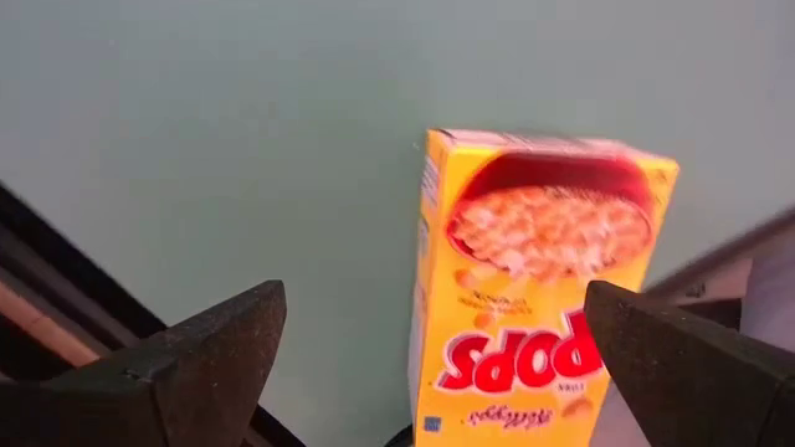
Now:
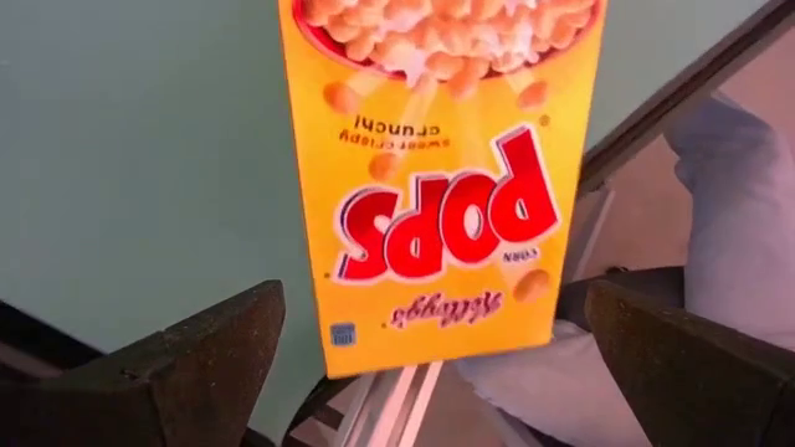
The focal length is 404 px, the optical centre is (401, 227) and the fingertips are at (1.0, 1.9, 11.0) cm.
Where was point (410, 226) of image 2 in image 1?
[494, 359]
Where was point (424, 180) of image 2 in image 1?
[509, 332]
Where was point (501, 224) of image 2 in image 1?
[559, 365]
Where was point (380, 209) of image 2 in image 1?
[476, 346]
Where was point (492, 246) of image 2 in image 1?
[551, 379]
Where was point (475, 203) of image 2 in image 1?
[542, 349]
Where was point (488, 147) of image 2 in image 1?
[559, 316]
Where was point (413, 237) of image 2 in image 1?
[494, 366]
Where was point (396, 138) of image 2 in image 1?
[495, 305]
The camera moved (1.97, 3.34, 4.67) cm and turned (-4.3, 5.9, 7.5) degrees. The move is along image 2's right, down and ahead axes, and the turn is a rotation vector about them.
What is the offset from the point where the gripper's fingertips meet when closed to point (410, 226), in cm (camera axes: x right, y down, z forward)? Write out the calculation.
Match in image 1: (494, 359)
Lens distortion: small
Without the rotation = (494, 359) rotated by (4.3, -5.9, -7.5) degrees = (463, 314)
Shift in y = 314 - 226 = 88 px
Pixels from centre = 314 - 227 = 87 px
Depth = (focal length · move down - pixels from centre · move ahead) / shift = (404 · 3.34 - 87 · 4.67) / 88 = (1349.36 - 406.29) / 88 = 943.07 / 88 = 10.7 cm
Right of the camera = (x - centre x) · depth / focal length = (410 - 401) · 10.7 / 404 = 0.2 cm
Down from the camera = (y - centre y) · depth / focal length = (226 - 227) · 10.7 / 404 = 0.0 cm
Offset = (right, down, depth) - fingertips = (0.2, 0.0, 10.7) - (1.0, 1.9, 11.0) = (-0.8, -1.9, -0.3) cm
Would closing now pinch that exact spot? no
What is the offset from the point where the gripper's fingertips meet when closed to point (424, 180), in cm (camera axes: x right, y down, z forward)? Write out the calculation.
Match in image 1: (509, 332)
Lens distortion: small
Without the rotation = (509, 332) rotated by (4.3, -5.9, -7.5) degrees = (475, 287)
Shift in y = 287 - 180 = 107 px
Pixels from centre = 287 - 227 = 60 px
Depth = (focal length · move down - pixels from centre · move ahead) / shift = (404 · 3.34 - 60 · 4.67) / 107 = (1349.36 - 280.2) / 107 = 1069.16 / 107 = 10.0 cm
Right of the camera = (x - centre x) · depth / focal length = (424 - 401) · 10.0 / 404 = 0.6 cm
Down from the camera = (y - centre y) · depth / focal length = (180 - 227) · 10.0 / 404 = -1.2 cm
Offset = (right, down, depth) - fingertips = (0.6, -1.2, 10.0) - (1.0, 1.9, 11.0) = (-0.4, -3.1, -1.0) cm
Would closing now pinch that exact spot? no
